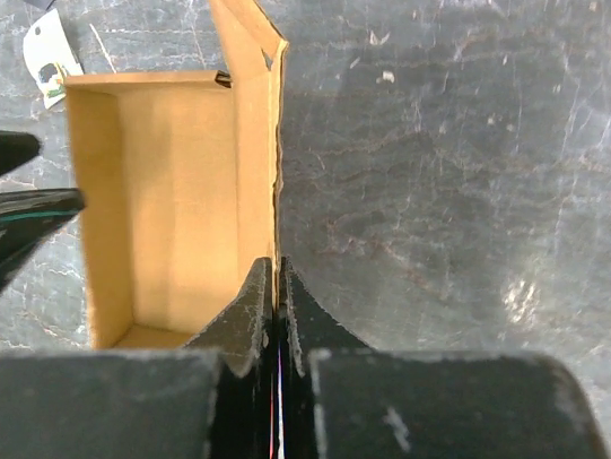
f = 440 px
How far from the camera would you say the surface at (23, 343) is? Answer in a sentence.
The scene depth at the surface at (23, 343) is 40.4 centimetres.
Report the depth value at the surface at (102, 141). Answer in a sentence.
The picture puts the surface at (102, 141) at a depth of 26.0 centimetres.
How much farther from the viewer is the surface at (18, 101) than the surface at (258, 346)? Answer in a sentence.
Seen from the camera, the surface at (18, 101) lies further off than the surface at (258, 346) by about 30.8 centimetres.
